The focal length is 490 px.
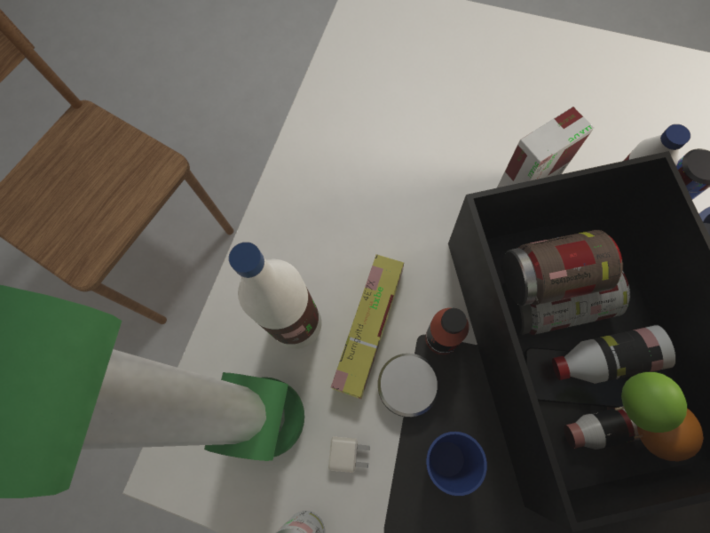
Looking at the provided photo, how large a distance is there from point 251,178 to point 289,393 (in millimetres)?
1280

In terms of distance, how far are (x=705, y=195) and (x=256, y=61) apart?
1.693m

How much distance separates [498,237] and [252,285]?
42.9 cm

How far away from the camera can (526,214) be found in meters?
0.699

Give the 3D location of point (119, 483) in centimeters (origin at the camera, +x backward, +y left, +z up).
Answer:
(-150.8, 72.1, -66.4)

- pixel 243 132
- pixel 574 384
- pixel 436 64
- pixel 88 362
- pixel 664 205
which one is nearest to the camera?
pixel 88 362

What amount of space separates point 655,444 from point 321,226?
0.533 meters

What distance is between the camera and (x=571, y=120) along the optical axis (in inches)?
24.78

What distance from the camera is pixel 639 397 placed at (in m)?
0.545

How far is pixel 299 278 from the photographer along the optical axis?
1.845 ft

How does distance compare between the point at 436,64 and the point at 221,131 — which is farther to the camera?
the point at 221,131

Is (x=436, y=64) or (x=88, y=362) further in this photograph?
(x=436, y=64)

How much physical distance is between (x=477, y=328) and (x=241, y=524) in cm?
41.6

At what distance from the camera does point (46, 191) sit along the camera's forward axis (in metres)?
1.314

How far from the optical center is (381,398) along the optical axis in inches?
26.41

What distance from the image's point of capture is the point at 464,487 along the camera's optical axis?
0.596 metres

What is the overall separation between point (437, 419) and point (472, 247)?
24.8 centimetres

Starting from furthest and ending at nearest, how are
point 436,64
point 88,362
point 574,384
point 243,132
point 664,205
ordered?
point 243,132, point 436,64, point 574,384, point 664,205, point 88,362

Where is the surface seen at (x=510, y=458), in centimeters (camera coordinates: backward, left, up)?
(-66.7, -21.1, -26.0)

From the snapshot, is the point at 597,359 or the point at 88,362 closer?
the point at 88,362

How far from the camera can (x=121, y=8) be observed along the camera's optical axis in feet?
6.913

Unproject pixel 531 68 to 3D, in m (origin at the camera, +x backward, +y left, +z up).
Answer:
(-0.864, -0.309, 0.346)

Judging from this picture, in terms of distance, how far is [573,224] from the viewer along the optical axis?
76.6 cm
